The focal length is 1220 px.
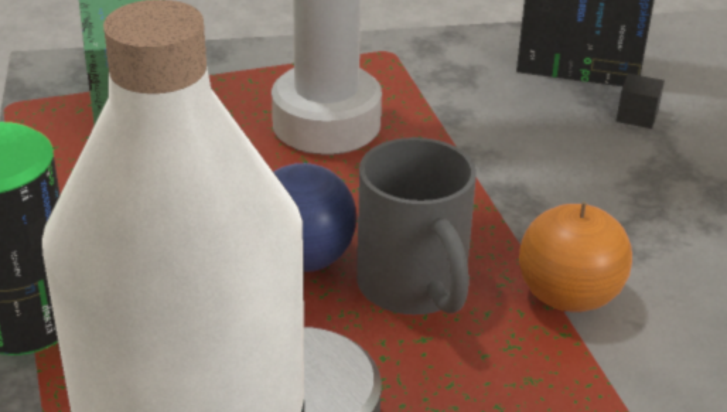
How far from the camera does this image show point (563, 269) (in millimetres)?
701

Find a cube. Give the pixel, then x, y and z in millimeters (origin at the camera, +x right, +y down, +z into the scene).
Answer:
(640, 101), at (198, -75, 893)

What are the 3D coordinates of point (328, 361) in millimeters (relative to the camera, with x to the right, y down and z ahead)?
(-18, 83, 647)

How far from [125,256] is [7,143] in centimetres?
30.4

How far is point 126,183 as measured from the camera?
373 millimetres

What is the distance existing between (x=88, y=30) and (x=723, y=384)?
0.480 metres

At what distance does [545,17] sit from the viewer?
93.1 cm

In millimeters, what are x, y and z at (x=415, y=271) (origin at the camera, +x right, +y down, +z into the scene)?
(30, 38, 712)

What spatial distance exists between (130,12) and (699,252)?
51.0cm

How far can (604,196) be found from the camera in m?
0.834

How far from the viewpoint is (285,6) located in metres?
2.742

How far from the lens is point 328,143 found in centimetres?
85.7

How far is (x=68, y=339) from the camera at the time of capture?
405 millimetres

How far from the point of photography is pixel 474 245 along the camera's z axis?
2.581 feet

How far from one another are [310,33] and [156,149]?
0.468 m
